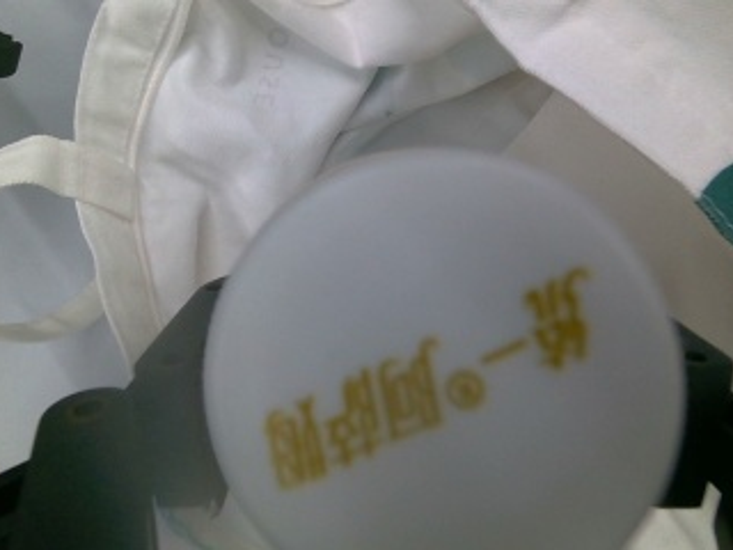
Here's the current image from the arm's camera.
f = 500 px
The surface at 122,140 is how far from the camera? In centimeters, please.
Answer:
Close to 20.8 centimeters.
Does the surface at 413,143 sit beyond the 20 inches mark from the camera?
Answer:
no
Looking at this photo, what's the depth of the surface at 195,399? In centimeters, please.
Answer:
Roughly 7.4 centimeters.
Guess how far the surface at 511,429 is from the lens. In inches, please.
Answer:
2.5 inches, roughly.
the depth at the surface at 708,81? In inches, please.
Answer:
Looks like 5.1 inches.
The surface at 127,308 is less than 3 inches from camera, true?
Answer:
no
